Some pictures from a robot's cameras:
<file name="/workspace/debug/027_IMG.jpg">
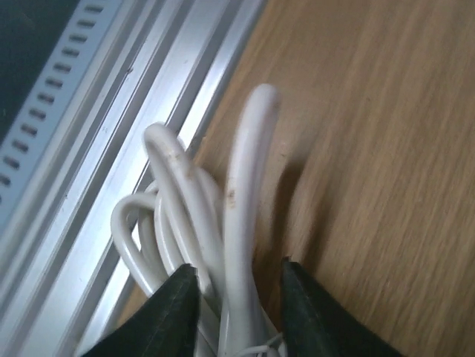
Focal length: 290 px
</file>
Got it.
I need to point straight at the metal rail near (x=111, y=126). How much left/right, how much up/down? left 7.0 centimetres, up 2.8 centimetres
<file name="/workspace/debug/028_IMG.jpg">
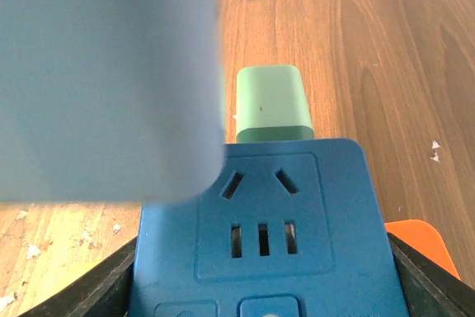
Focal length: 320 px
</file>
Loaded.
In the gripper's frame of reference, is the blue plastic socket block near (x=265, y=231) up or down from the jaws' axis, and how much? up 1.9 centimetres
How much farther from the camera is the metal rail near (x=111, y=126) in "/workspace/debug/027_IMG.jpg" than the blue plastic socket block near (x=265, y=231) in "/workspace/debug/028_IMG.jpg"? 8.2 centimetres
